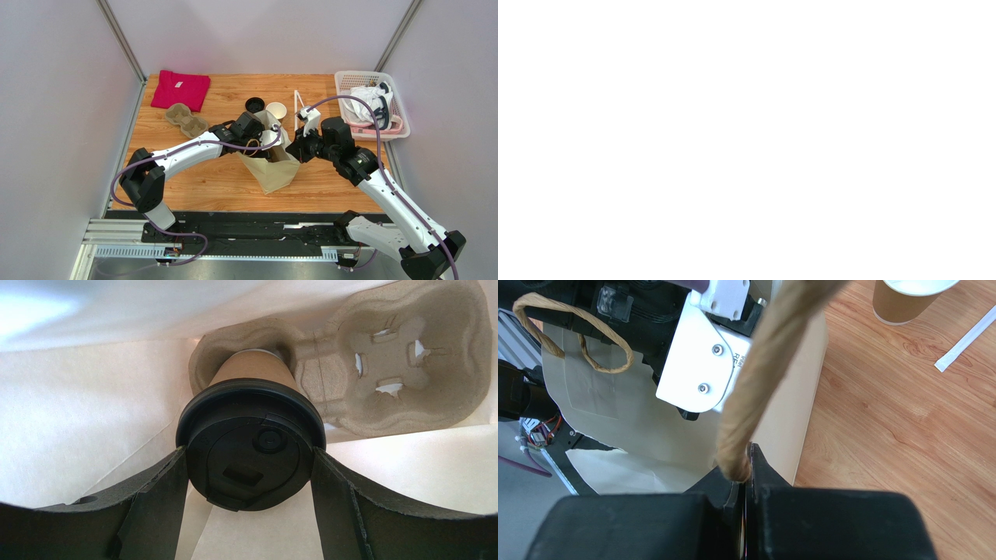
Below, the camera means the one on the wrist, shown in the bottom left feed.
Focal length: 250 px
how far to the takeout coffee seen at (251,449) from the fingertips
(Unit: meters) 0.015
